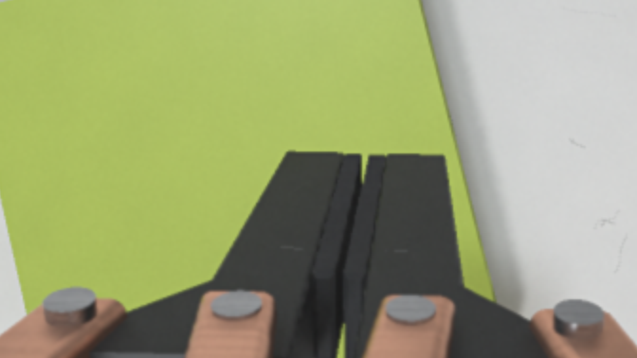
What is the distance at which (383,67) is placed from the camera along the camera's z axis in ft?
0.55

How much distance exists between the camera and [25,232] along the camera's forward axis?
0.18 m

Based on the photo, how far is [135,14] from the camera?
0.18m

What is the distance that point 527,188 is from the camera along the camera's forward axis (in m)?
0.17

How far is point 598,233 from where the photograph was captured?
16.7 cm

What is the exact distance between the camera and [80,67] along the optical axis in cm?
18.1

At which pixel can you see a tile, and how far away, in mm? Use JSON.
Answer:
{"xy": [205, 101], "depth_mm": 176}

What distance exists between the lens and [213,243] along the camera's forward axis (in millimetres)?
176
